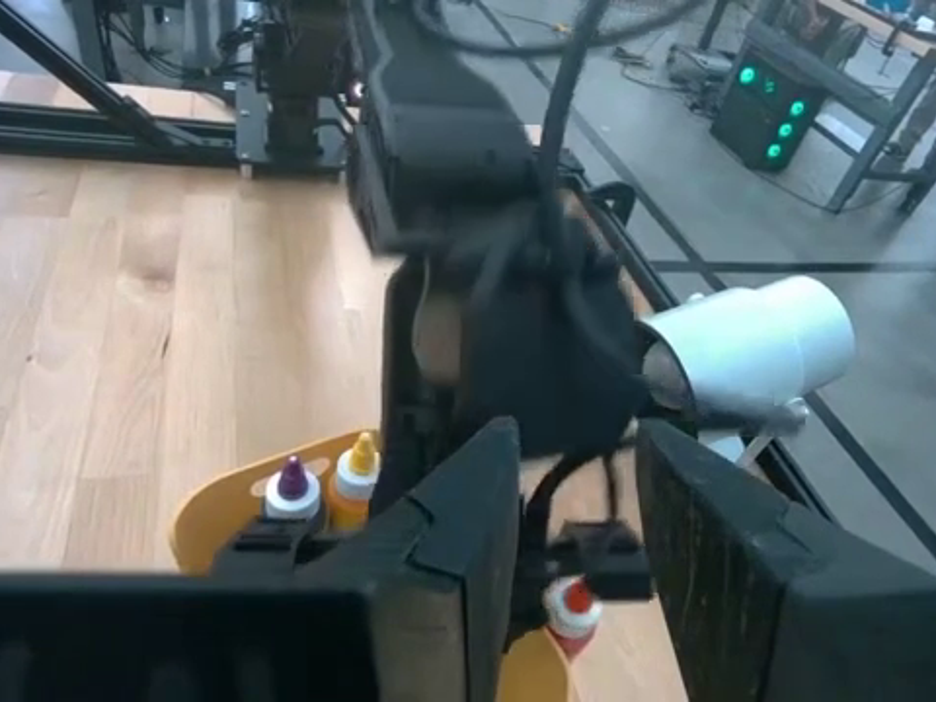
> To get my fingers lined up with the yellow tray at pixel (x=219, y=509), which way and how far do I move sideways? Give it in centimetres. A rough figure will do.
left: 18
> What's the approach-axis offset to the yellow tray from the fingertips? Give it in centimetres. A rough figure will do. Leave out the unit.
19
> Give the fingertip-relative position of the yellow-capped bottle, gripper frame. Give it in centimetres. A rough figure will do.
left: 10 / down: 14 / forward: 20
> How much should the hand move up or down, in its own frame, to line up with the yellow tray? Give it in centimetres. A rough figure will do.
down: 15
